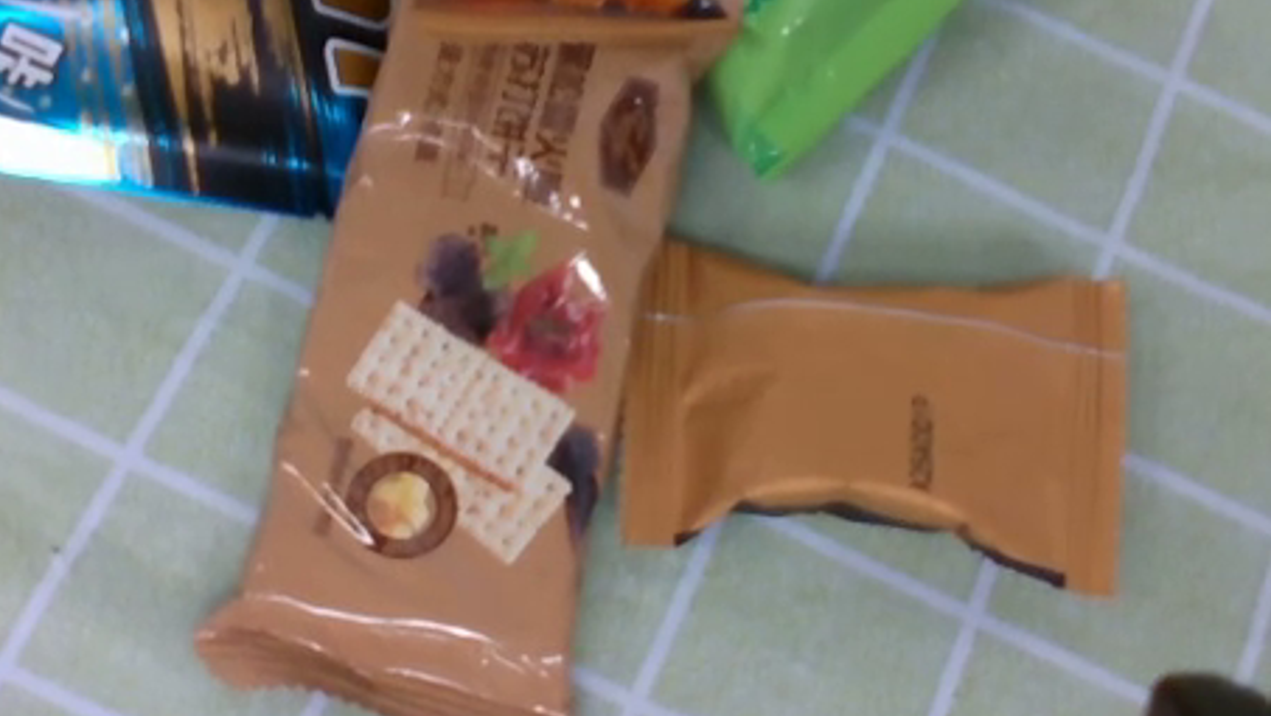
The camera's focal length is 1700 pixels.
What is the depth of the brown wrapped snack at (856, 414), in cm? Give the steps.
True size ≈ 8.4 cm
Edges: (625, 394), (1123, 439)
Apparent size = sqrt((1123 - 625)^2 + (439 - 394)^2) = 500 px
Depth = focal length * true size / apparent size = 1700 * 8.4 / 500 = 28.6 cm
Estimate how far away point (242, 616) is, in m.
0.263
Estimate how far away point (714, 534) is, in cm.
28.9
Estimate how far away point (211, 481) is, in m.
0.280
